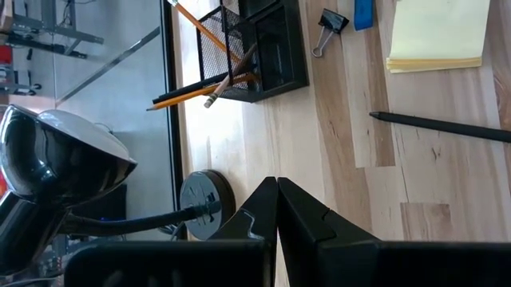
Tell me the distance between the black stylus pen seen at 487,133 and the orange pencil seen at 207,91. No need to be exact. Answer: Approx. 29 cm.
